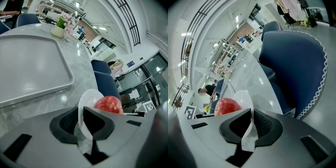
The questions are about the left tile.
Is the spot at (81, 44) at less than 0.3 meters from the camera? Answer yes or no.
No
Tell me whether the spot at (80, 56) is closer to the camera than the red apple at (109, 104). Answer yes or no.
No
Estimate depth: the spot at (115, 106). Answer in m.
0.106 meters
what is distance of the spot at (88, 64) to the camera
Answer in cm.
39.4 centimeters
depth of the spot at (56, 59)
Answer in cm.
15.6 centimeters
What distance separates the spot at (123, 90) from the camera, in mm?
2661 millimeters
